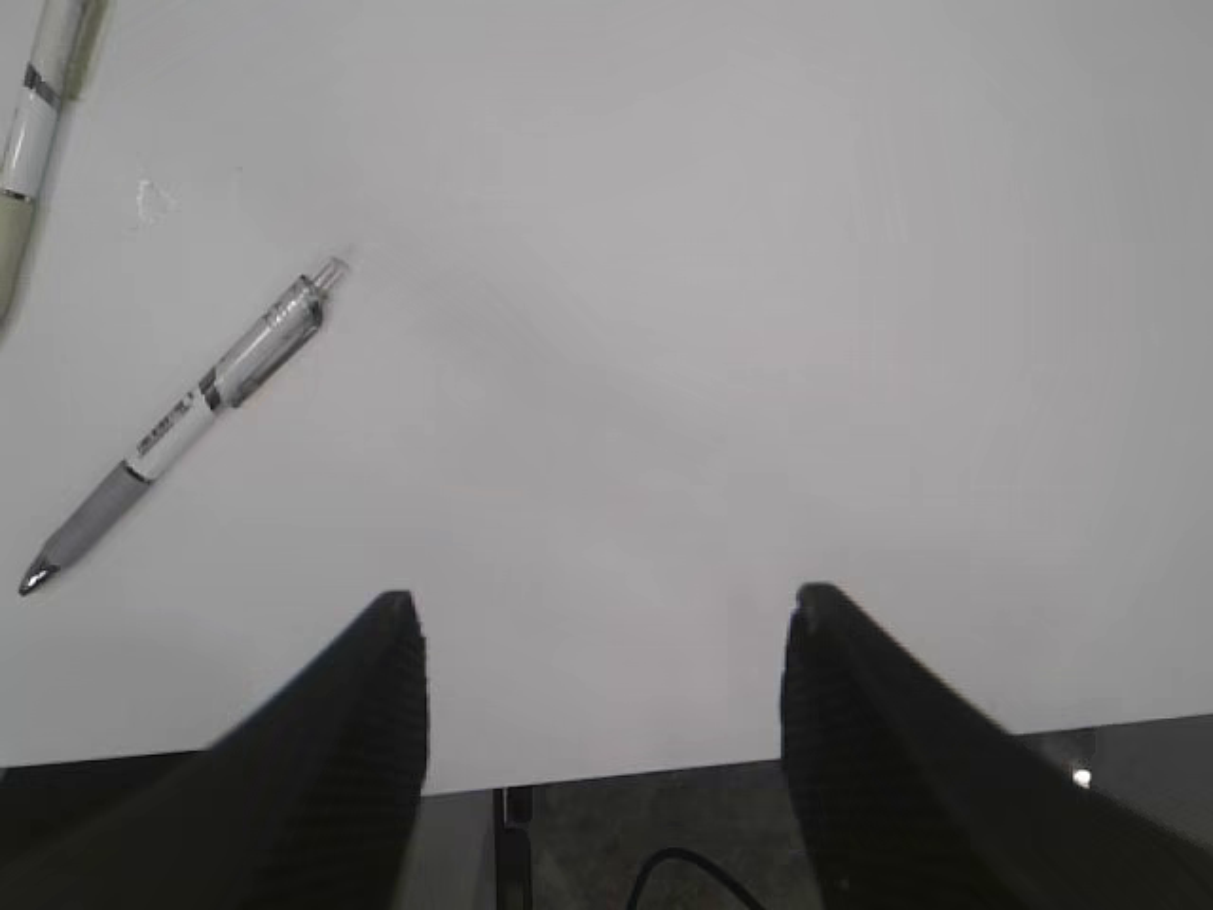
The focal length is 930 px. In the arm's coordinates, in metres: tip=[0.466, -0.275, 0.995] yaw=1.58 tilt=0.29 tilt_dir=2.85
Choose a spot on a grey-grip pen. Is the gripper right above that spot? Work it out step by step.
Grey-grip pen: at (175, 435)
Spot straight below the gripper: (536, 402)
Gap right in the image ≈ -0.119 m
Gap up in the image ≈ -0.008 m
Image right, in the arm's axes = (cos(yaw), sin(yaw)) = (cos(1.58), sin(1.58)) = (-0.009, 1.000)
Image up, in the arm's axes = (-sin(yaw), cos(yaw)) = (-1.000, -0.009)
Move = gap right * image right + gap up * image up = -0.119 * (-0.009, 1.000) + (-0.008) * (-1.000, -0.009) = (0.009, -0.119) m
Goal = tip + move = (0.466, -0.275) + (0.009, -0.119) = (0.475, -0.394) m
Distance to move = sqrt(0.009^2 + (-0.119)^2) = 0.119 m
Lined up (within 0.02 m)? 0.119 >= 0.02, so no
